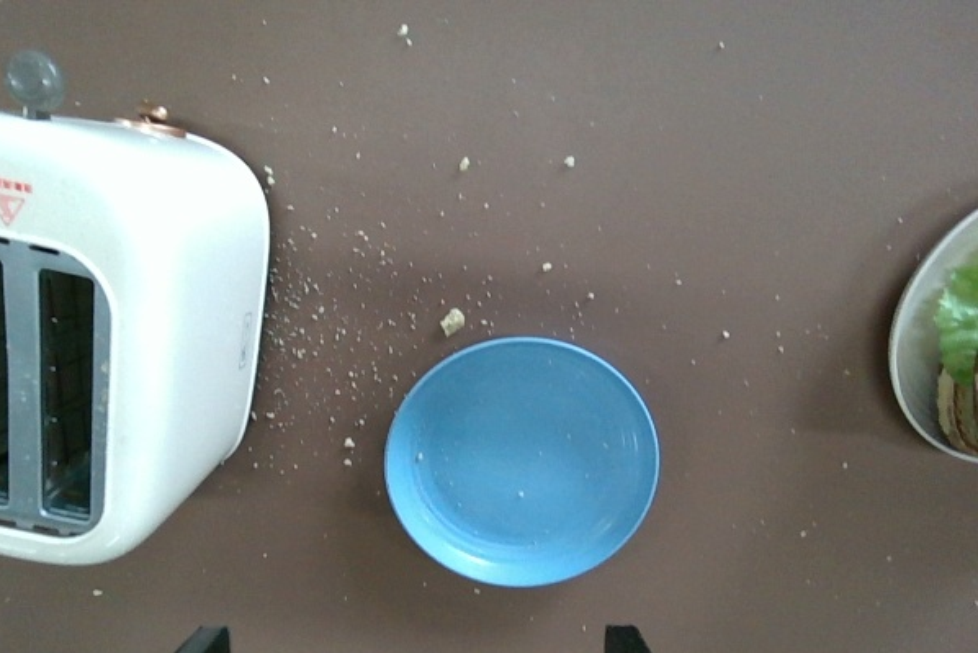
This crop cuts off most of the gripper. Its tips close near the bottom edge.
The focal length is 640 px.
Input: Give me the fingertip distance to the lettuce.
(A) 429 mm
(B) 98 mm
(C) 205 mm
(D) 47 mm
Output: (A) 429 mm
Input: Identify whether the end effector should move up or down in the wrist image to point at the toaster.
(A) up
(B) down
Output: (A) up
Input: What's the distance from the claw tips to the blue plate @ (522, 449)?
(A) 671 mm
(B) 69 mm
(C) 315 mm
(D) 148 mm
Output: (C) 315 mm
Input: do i go right to grab the toaster?
(A) Yes
(B) No
Output: (B) No
Input: In gripper-forward terms, how far away is the toaster from the tips?
(A) 122 mm
(B) 12 mm
(C) 57 mm
(D) 27 mm
Output: (A) 122 mm
